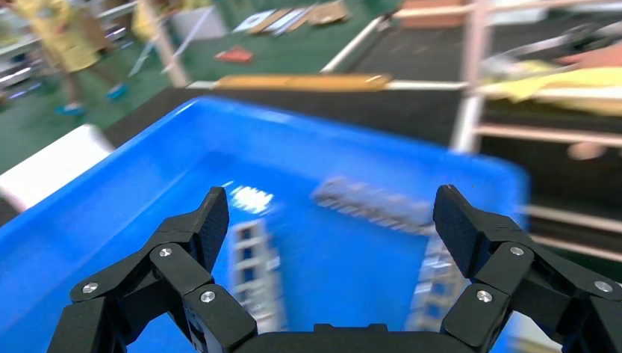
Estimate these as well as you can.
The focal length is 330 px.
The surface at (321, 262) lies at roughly 27.8 cm from the camera.
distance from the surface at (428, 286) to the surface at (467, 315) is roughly 18.3 cm
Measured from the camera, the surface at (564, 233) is 93.0 cm away.
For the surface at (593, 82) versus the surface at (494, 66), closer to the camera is the surface at (593, 82).
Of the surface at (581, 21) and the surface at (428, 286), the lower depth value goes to the surface at (428, 286).
